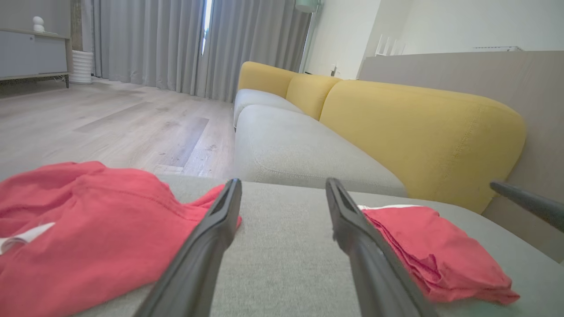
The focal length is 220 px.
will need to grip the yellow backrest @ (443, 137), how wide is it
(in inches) 16.1 in.
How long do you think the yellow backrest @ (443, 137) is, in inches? 43.1 in.
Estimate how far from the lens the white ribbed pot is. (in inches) 89.8 in.
